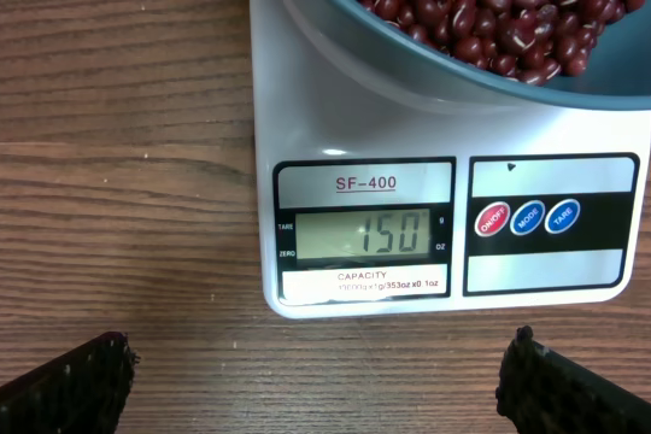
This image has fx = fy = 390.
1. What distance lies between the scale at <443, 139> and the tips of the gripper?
Close to 9 cm.
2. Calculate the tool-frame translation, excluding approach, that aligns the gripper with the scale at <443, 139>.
Move the gripper 5 cm to the right and 3 cm up.
